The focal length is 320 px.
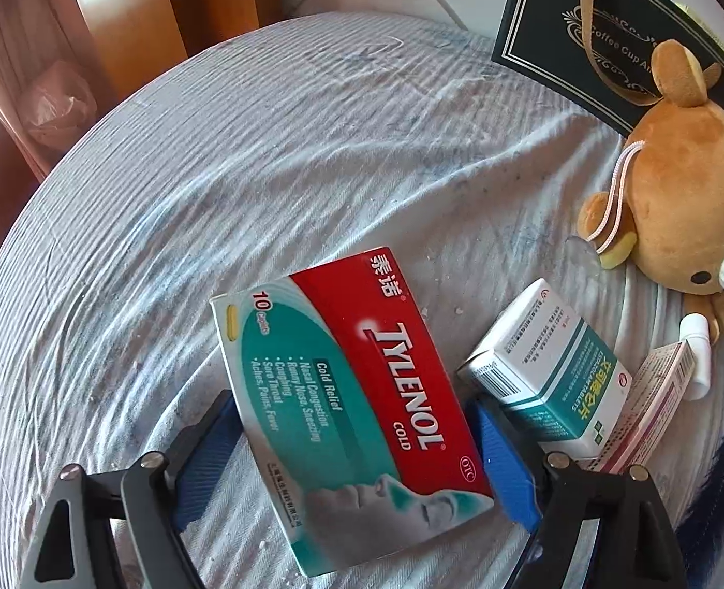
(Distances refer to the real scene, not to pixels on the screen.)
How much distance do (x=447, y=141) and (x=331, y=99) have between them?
87 mm

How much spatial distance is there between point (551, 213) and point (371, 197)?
10.4cm

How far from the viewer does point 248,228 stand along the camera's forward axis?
14.5 centimetres

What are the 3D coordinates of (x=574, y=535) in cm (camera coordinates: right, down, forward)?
(4.7, 5.1, 4.2)

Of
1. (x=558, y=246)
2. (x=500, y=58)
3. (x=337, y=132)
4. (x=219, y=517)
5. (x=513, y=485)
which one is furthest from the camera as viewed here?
(x=500, y=58)

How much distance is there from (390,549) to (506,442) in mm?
50

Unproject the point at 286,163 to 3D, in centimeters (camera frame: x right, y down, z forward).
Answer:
(-4.1, -7.3, 16.2)

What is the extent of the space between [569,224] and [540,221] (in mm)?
22

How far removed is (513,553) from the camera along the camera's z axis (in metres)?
0.087

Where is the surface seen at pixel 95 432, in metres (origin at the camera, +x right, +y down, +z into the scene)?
(-0.126, 0.064, 0.100)

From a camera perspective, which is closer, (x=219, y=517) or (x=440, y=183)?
(x=219, y=517)

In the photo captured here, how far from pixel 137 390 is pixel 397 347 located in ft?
0.373

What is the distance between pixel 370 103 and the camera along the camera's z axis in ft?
0.627

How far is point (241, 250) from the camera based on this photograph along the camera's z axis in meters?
0.139

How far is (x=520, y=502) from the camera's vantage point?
6.4 cm

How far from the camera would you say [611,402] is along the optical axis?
81 mm

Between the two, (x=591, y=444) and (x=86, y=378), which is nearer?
(x=591, y=444)

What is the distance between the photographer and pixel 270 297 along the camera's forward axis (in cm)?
11.1

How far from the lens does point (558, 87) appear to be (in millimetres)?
224

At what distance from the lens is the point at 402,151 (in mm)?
168

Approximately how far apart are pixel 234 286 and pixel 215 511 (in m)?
0.096

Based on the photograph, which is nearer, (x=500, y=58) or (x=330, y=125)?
(x=330, y=125)

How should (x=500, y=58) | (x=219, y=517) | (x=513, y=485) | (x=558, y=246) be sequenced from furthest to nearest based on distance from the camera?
(x=500, y=58)
(x=558, y=246)
(x=219, y=517)
(x=513, y=485)
